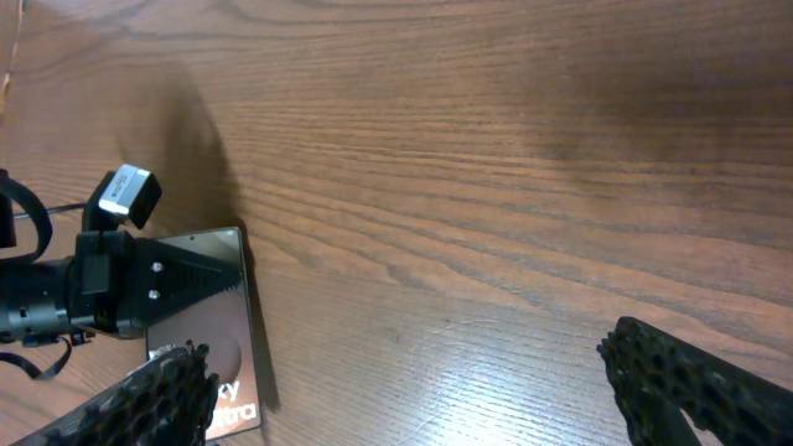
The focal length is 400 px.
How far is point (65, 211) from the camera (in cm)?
51.4
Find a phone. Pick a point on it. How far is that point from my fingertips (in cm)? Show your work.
Where the fingertips would meet: at (392, 368), depth ≈ 9.5 cm
Phone: at (213, 322), depth ≈ 32.0 cm
Ahead = object depth − fingertip depth = 32.0 − 9.5 = 22.5 cm
Right of the fingertips ≈ -14.3 cm
Down from the fingertips ≈ 4.6 cm
Total distance = √(ahead² + right² + down²) = √(22.5² + (-14.3)² + 4.6²) = 27.1 cm
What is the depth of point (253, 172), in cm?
35.6
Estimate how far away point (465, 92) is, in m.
0.268
